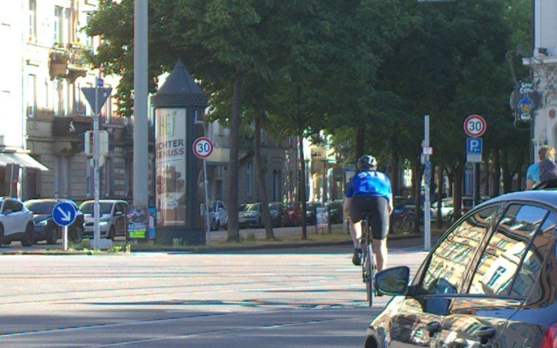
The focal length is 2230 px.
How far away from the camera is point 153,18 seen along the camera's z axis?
2683 inches

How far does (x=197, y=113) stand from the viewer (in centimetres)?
6506

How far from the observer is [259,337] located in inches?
794

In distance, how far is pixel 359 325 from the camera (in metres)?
21.6

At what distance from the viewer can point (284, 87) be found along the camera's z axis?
74806 mm

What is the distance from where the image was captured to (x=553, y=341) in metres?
8.52

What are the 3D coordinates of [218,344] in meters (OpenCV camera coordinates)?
(-0.51, 1.44, 18.99)

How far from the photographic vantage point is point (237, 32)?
222ft

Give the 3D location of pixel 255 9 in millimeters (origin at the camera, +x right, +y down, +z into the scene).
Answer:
(-675, -4851, 66455)

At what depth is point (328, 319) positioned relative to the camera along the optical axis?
74.0ft

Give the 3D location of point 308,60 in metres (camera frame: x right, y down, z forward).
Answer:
(0.90, -3.46, 68.72)

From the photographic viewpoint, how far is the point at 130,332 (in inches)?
808
